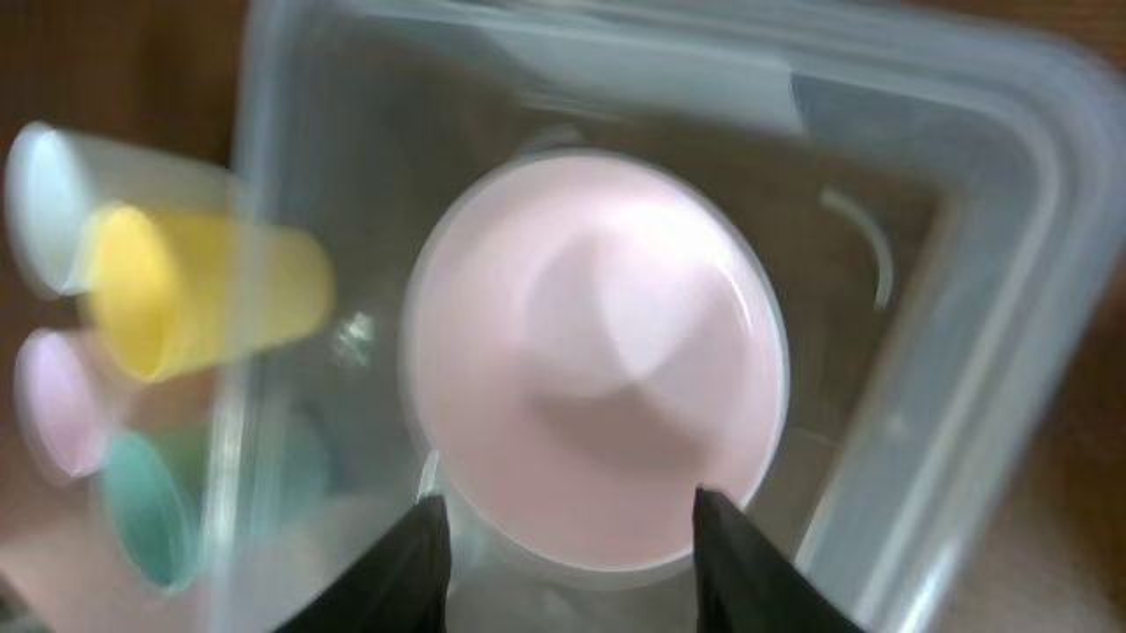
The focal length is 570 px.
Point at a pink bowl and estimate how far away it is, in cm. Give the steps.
Position in the image: (595, 340)
Edge pixels: (456, 485), (733, 232)
Size in the image = √((733 - 456)² + (485 - 232)²) = 375 px
Real size ≈ 12.6 cm
Distance = focal length × real size / size in the image = 570 × 12.6 / 375 = 19.2 cm
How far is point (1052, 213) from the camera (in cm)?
15.1
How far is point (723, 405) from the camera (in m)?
0.19
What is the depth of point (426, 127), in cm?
25.8
